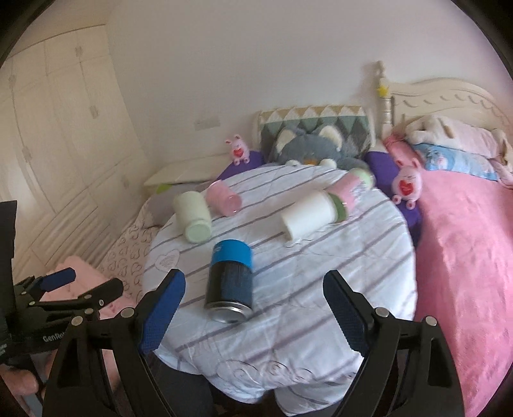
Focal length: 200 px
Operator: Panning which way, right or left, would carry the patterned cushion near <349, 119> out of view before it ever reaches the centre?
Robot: left
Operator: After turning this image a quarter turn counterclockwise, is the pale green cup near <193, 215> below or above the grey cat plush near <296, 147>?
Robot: below
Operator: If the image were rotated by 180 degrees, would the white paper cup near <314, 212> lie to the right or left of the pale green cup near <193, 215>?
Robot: left
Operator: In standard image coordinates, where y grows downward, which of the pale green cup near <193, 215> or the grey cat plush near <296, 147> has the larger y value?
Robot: the pale green cup
